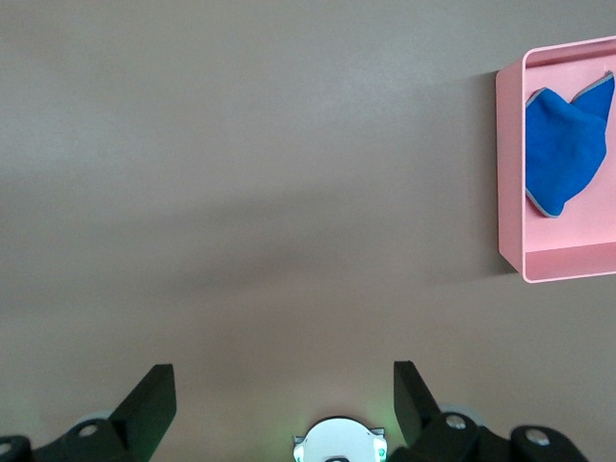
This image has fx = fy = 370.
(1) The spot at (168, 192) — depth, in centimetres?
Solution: 63.9
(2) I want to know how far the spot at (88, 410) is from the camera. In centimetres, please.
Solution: 76.6
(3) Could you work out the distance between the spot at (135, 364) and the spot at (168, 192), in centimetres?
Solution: 35.8
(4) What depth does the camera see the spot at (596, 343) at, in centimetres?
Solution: 67.3
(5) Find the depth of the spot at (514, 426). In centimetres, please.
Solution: 72.6
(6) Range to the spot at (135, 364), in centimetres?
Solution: 73.1
